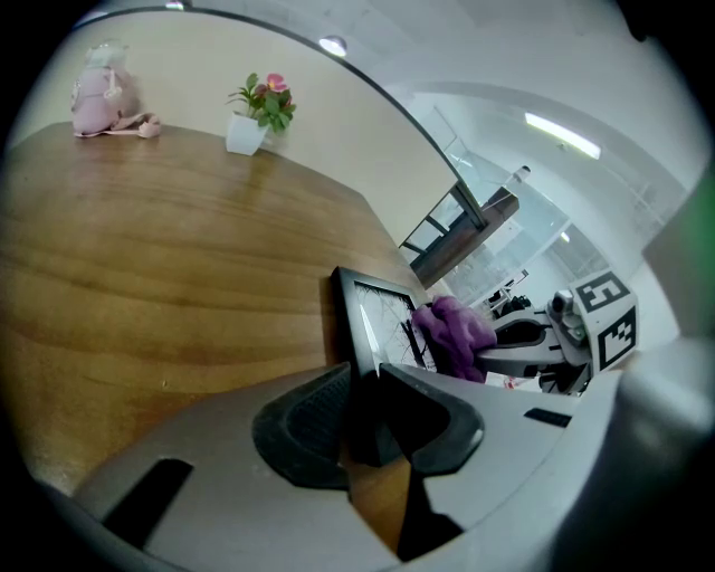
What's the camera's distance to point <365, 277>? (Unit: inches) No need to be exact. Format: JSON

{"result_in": 7}

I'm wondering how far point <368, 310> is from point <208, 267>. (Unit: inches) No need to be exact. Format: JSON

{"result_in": 5}

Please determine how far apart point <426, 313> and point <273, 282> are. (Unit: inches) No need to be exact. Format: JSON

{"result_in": 6}

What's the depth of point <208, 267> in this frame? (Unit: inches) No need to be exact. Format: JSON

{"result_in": 4}

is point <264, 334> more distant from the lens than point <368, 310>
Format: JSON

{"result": false}

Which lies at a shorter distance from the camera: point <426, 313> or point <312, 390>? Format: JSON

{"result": "point <312, 390>"}

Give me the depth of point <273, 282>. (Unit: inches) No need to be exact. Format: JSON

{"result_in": 5}

